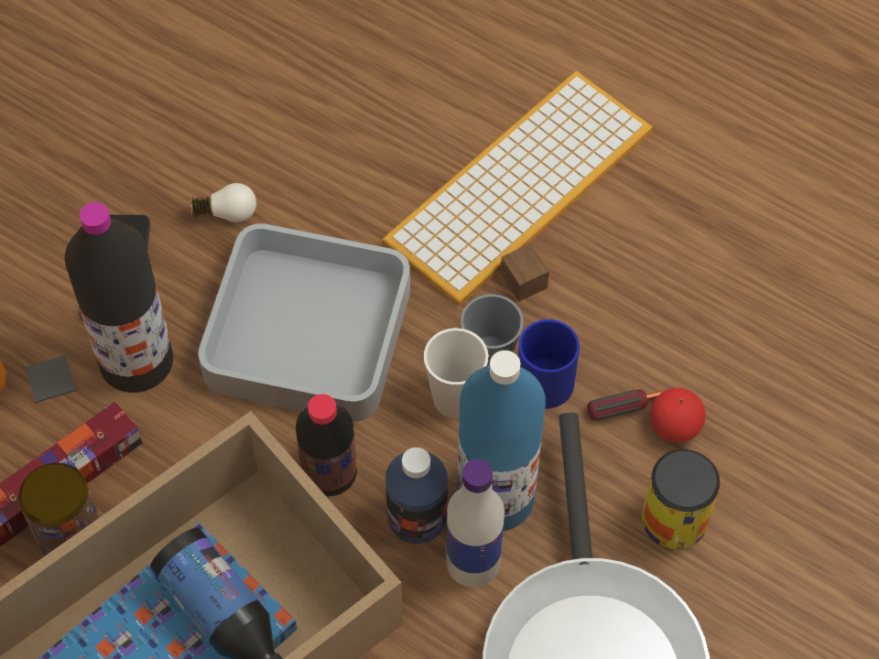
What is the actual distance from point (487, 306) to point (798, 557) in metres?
0.454

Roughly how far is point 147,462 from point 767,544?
709mm

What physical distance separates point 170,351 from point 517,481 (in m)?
0.463

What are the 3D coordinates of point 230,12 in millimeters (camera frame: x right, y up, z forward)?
(-277, 421, 2434)

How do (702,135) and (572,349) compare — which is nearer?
(572,349)

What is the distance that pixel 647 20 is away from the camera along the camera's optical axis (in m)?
2.429

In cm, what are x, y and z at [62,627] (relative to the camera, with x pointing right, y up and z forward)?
(-41.0, -32.5, 199.9)

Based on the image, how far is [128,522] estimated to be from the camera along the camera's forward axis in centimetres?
196.3

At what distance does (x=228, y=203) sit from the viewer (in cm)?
223.0

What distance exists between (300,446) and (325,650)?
0.767 feet

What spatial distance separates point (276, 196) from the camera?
228.7 cm

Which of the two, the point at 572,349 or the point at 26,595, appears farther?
the point at 572,349

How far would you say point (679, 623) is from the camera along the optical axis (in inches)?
77.84

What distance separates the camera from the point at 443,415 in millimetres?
2134

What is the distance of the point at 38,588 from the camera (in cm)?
193.1

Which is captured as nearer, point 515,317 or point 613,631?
point 613,631

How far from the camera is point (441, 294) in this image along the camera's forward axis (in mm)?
2216

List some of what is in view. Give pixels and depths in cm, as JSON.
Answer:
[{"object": "bottle", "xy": [119, 301], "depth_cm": 197.2}]
